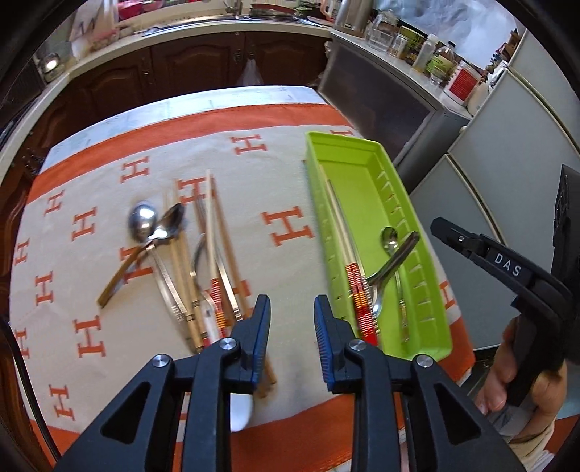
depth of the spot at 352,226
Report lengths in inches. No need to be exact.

10 inches

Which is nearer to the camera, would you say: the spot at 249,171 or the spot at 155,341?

the spot at 155,341

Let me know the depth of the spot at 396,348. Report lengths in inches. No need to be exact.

8 inches

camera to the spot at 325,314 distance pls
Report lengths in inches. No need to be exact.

4 inches

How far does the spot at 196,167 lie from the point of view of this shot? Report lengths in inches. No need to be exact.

11 inches

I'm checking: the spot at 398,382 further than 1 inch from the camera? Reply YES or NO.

YES

